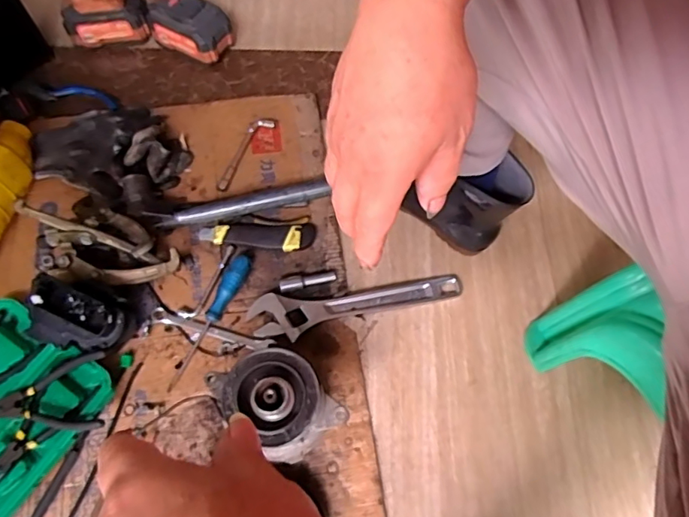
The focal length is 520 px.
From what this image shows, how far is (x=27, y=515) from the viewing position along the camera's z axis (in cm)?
60.3

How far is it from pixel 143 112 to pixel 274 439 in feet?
1.963

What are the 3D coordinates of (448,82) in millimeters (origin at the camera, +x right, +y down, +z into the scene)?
(52, -88, 261)

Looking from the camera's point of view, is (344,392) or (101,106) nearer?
(344,392)

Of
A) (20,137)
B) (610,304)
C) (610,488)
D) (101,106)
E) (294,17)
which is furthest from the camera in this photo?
(294,17)

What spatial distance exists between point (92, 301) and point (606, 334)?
59.0 cm

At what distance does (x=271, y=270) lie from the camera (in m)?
0.737

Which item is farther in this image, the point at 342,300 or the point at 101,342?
the point at 342,300

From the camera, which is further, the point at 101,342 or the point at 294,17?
the point at 294,17

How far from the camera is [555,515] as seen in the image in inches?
24.50

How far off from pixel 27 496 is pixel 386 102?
0.623 meters

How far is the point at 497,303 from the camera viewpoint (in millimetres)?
734

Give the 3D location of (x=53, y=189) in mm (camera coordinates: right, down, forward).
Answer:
(-435, -103, 781)

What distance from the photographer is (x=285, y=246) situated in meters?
0.737

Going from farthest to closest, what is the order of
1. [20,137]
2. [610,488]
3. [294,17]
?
[294,17], [20,137], [610,488]

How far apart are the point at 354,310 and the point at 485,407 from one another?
21.1 cm

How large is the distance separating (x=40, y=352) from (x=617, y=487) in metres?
0.728

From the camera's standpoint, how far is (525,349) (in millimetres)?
705

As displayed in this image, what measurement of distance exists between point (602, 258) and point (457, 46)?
59.7 cm

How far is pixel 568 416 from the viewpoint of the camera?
0.671m

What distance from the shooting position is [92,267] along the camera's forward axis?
0.702 metres

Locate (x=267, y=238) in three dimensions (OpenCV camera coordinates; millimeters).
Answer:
(-110, -28, 742)

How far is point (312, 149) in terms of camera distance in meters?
0.824
